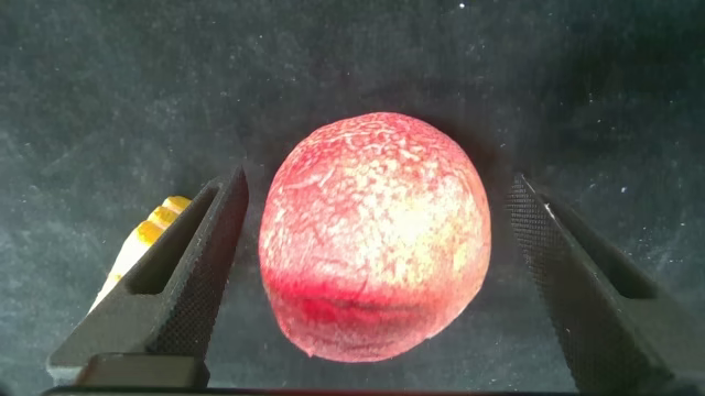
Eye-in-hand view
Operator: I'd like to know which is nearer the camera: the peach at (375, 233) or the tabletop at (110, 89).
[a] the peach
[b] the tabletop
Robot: a
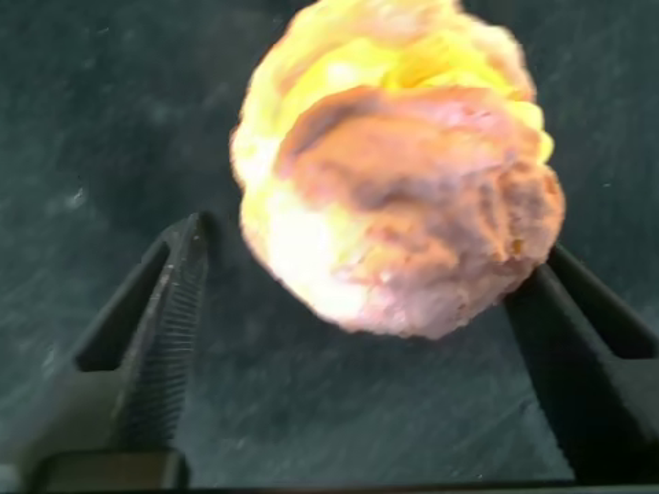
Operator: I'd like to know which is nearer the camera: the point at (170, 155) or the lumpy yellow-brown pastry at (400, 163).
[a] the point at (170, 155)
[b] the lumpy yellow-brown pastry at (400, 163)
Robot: b
